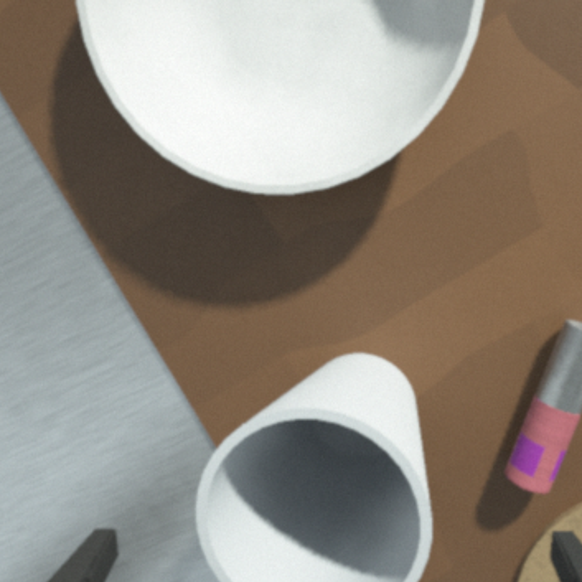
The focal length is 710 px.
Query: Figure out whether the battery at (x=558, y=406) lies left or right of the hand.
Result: Right for the battery at (x=558, y=406).
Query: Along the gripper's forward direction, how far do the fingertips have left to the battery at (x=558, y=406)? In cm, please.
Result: About 9.5 centimeters along the axis.
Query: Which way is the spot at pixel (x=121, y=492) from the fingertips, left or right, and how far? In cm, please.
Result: For the spot at pixel (x=121, y=492): 9.9 centimeters left.
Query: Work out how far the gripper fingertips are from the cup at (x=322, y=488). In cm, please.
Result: 9.8 centimeters, roughly.
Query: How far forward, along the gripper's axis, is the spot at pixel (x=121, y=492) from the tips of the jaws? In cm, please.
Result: 13.5 centimeters more.
